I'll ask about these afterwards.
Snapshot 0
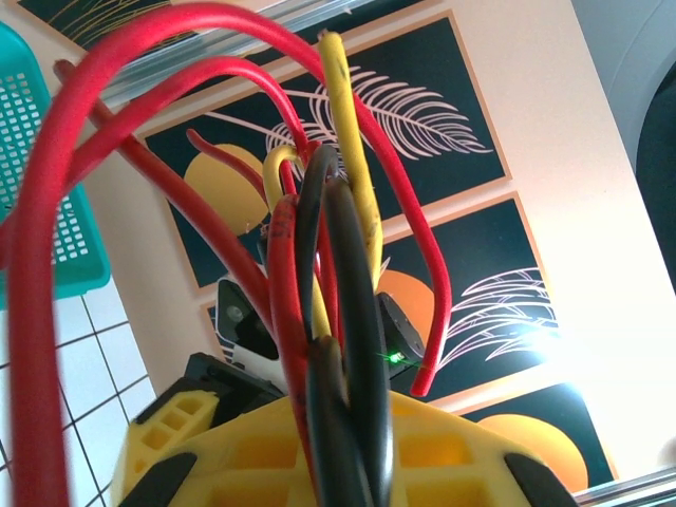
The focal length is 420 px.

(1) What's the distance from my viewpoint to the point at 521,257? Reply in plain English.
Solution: It's about 75.9 cm away.
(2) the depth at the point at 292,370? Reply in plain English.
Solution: 7.2 cm from the camera.
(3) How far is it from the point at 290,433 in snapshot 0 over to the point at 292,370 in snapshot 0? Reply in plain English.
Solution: 1.1 cm
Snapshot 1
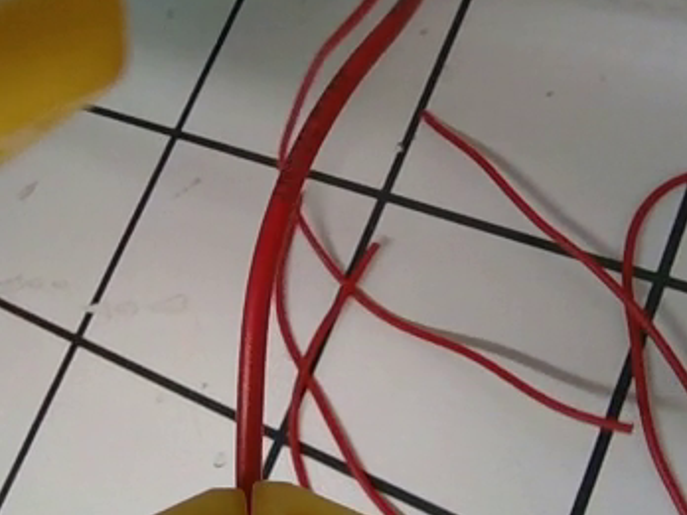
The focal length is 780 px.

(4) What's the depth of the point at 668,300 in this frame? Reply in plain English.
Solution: The depth is 27.4 cm.
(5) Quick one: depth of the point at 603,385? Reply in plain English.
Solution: 27.0 cm, roughly.
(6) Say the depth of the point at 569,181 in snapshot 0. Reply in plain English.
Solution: Maybe 74.7 cm.
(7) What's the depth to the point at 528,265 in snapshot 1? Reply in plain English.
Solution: About 28.8 cm from the camera.
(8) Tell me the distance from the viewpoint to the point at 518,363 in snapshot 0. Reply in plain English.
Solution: Estimated at 76.9 cm.
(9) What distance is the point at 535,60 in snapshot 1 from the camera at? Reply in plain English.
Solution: Estimated at 31.0 cm.
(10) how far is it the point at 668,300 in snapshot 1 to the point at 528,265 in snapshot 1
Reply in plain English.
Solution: Around 4.5 cm.
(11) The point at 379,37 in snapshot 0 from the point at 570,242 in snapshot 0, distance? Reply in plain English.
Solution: About 50.9 cm, straight-line.
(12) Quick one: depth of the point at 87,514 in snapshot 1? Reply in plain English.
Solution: Roughly 29.5 cm.
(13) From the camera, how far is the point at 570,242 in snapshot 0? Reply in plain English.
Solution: The depth is 75.1 cm.
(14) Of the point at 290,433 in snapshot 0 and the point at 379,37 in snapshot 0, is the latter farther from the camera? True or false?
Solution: true
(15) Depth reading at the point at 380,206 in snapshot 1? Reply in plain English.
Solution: Maybe 30.7 cm.
